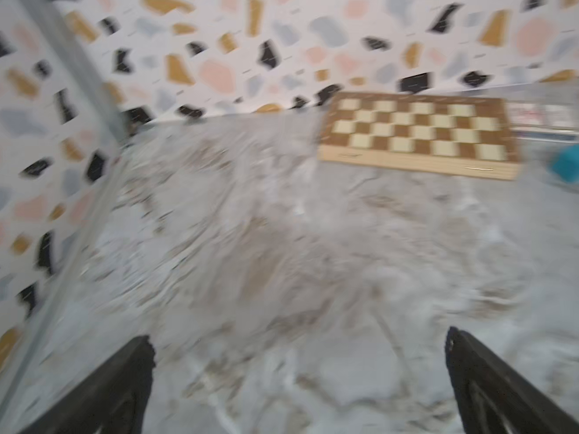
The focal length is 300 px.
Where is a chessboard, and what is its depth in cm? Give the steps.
Location: (448, 134)
Endpoints: (323, 121), (515, 140)
Apparent size = √((515 - 323)² + (140 - 121)²) = 193 px
Real size ≈ 23.9 cm
Depth = focal length · real size / apparent size = 300 · 23.9 / 193 = 37.2 cm
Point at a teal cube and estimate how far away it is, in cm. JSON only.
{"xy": [574, 162], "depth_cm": 33.3}
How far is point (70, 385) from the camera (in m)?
0.267
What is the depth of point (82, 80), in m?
0.461
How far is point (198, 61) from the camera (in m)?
0.473
